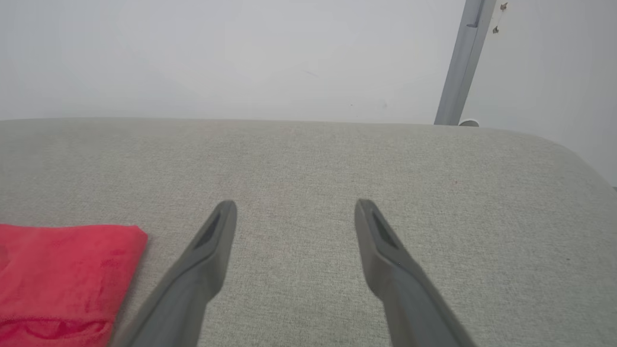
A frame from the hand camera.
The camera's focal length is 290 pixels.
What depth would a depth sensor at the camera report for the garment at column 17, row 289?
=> I'd estimate 0.168 m.
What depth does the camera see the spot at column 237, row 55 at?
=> The spot at column 237, row 55 sits about 0.560 m away.
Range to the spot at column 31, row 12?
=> 0.496 m from the camera.
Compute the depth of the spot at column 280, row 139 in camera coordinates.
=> It's about 0.391 m away.
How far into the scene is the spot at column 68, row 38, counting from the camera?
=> The camera is 0.537 m from the spot at column 68, row 38.
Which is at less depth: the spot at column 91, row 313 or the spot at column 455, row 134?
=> It's the spot at column 91, row 313.
